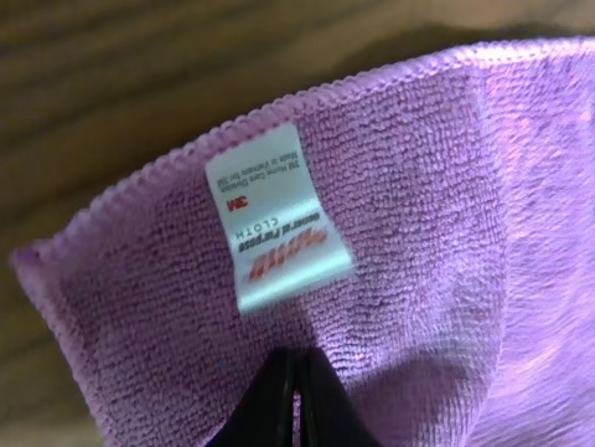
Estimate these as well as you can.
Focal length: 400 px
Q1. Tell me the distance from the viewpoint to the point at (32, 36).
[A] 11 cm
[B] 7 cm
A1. B

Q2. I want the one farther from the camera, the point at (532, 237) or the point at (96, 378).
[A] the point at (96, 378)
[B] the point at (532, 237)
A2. B

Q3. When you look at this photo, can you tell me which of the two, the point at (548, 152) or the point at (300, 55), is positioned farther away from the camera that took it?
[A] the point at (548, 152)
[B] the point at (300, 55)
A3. A

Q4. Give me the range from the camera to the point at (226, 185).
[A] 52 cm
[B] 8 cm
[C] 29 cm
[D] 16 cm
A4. B

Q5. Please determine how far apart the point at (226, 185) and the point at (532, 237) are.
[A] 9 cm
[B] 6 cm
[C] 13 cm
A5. A

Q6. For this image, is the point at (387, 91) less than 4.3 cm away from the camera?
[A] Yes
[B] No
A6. B

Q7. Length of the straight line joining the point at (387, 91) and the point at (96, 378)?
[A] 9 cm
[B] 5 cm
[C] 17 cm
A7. A

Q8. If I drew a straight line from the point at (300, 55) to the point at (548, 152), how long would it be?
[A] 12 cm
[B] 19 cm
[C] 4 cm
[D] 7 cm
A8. D

